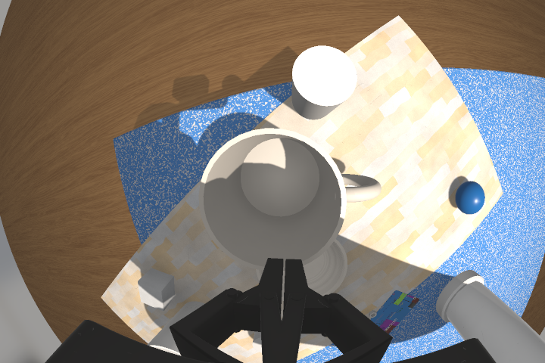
to point at the cylinder at (322, 81) how must the gripper move in left right and up down
Options: 23mm to the right and 108mm up | 23mm to the left and 108mm down | 23mm to the right and 108mm down | 23mm to the left and 108mm up
=> 23mm to the right and 108mm up
Give the along-axis distance from the fingertip plane to the card at (394, 310).
Options: 107mm | 30mm | 57mm
=> 107mm
How far must I push the gripper forward so the fingertips line up with the block at (157, 289)?
Options: 145mm | 76mm
=> 76mm
What's the remaining forward stroke to the nut at (373, 313)?
Options: 103mm | 220mm
=> 103mm
Point (161, 156) is on the left or the right of the end effector?
Options: left | right
=> left
